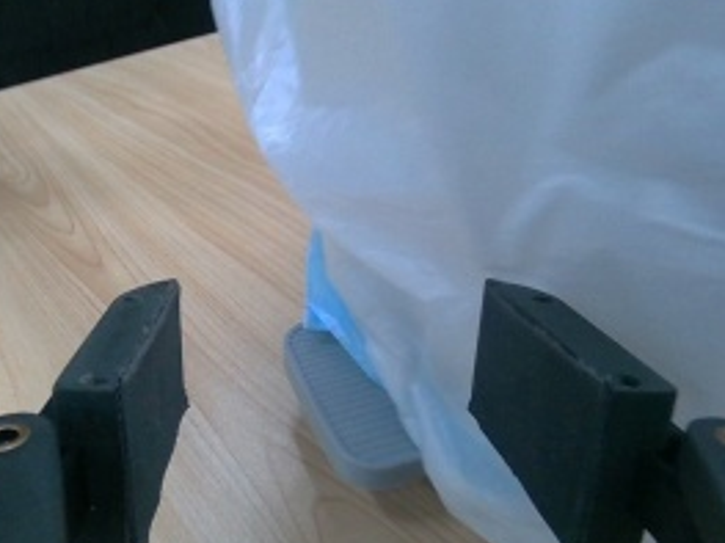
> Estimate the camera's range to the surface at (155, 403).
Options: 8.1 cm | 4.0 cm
8.1 cm
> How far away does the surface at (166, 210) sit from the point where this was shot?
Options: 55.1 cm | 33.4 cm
33.4 cm
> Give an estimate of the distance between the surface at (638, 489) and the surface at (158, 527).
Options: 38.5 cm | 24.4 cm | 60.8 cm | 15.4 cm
15.4 cm
